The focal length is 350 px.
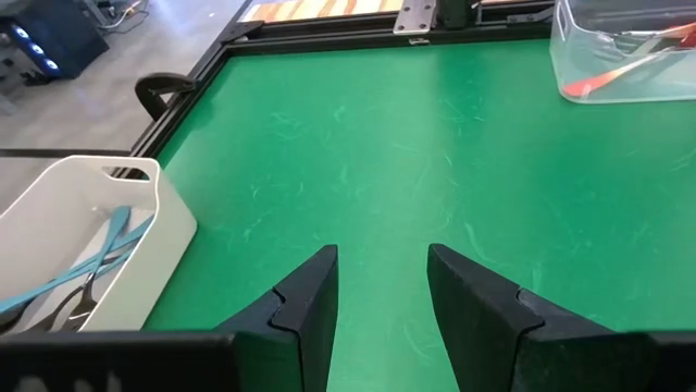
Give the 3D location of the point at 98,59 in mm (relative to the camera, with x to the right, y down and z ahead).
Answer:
(-2094, -1158, 2882)

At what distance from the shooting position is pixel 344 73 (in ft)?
1.587

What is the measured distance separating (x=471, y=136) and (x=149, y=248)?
32.4 cm

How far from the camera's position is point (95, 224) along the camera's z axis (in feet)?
1.274

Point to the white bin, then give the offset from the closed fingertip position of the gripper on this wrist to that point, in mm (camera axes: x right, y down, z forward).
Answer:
[75, 245], offset (-303, 30, 260)

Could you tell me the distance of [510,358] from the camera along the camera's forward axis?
2.44 inches

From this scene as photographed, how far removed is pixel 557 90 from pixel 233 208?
373mm

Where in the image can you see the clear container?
(624,54)

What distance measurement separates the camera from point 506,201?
0.311m

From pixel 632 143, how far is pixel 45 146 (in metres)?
2.890

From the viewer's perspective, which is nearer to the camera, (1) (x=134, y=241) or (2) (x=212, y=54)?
(1) (x=134, y=241)

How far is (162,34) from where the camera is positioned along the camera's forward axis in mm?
2898

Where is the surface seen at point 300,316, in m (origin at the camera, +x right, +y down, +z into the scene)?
(-0.009, 0.021, 0.063)

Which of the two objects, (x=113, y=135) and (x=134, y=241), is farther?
(x=113, y=135)

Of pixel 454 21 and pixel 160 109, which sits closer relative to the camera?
pixel 454 21

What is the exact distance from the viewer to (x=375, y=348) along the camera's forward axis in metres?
0.257

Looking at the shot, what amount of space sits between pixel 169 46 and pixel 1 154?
131.6 centimetres

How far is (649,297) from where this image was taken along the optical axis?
9.47 inches

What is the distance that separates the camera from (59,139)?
2.198 metres
